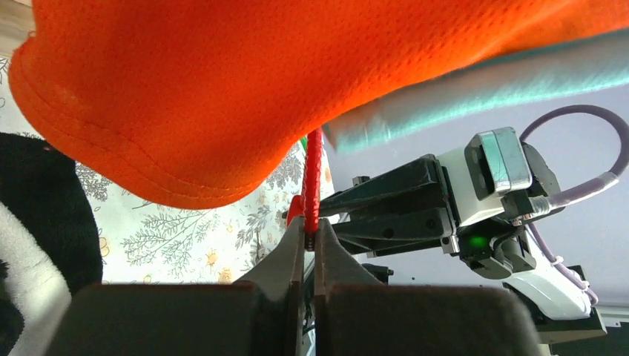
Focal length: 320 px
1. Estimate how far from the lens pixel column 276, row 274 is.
The distance between the lens and pixel column 276, row 274 is 81 mm.
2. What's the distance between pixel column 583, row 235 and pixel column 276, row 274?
Taking depth into account, pixel column 583, row 235 and pixel column 276, row 274 are 881 mm apart.
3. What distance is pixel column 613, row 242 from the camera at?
Pixel column 613, row 242 sits 693 mm from the camera.
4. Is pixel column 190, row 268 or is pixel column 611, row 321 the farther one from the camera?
Of pixel column 190, row 268 and pixel column 611, row 321, the more remote from the camera is pixel column 611, row 321.
